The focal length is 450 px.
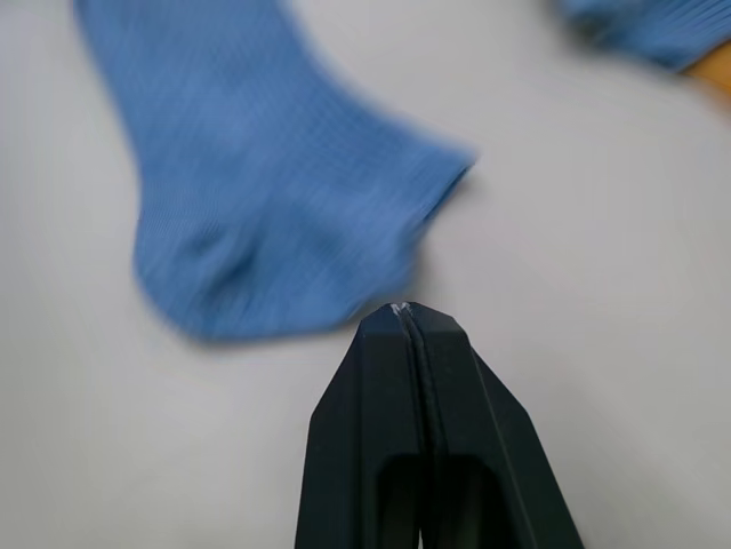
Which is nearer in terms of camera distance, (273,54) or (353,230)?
(353,230)

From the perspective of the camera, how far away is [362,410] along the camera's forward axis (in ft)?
0.202

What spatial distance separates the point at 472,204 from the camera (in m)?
0.131

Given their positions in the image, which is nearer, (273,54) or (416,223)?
(416,223)

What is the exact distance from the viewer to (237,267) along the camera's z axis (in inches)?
4.75

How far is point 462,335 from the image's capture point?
7.6cm

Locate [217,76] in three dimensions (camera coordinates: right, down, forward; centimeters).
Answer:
(-5.2, -6.9, 15.5)

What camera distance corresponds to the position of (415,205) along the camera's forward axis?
0.127 metres

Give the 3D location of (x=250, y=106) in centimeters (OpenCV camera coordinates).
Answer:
(-3.8, -5.5, 14.8)

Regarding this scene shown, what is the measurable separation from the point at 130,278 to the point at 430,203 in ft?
0.288

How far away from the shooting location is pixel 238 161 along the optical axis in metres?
0.137

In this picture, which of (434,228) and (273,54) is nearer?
(434,228)

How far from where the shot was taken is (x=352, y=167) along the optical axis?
13.4cm

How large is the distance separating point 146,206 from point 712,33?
196 millimetres

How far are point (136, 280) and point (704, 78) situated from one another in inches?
7.65

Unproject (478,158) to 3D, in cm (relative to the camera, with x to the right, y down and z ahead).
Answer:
(3.5, -3.6, 13.9)

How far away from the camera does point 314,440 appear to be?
0.203ft

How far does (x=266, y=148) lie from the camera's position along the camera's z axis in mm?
139

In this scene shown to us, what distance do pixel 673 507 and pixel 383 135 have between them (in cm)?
11.9

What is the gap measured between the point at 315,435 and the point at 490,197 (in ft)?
0.307

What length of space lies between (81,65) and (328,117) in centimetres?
10.3
